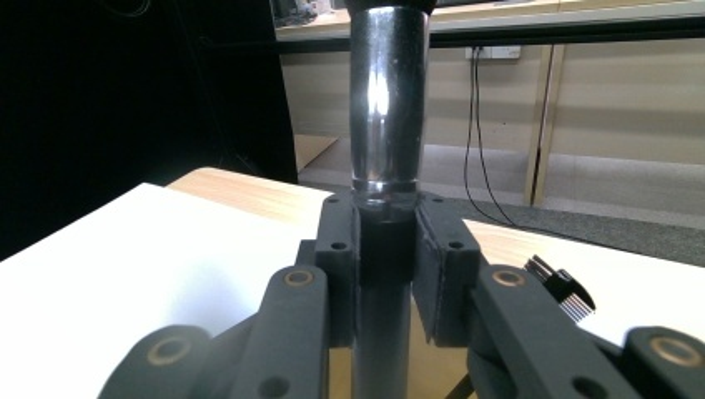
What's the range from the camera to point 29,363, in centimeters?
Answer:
29.5
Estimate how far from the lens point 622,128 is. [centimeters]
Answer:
114.3
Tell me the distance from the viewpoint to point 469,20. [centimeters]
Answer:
92.6
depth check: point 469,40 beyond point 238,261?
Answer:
yep
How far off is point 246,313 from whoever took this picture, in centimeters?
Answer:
30.6
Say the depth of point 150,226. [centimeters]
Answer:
44.8
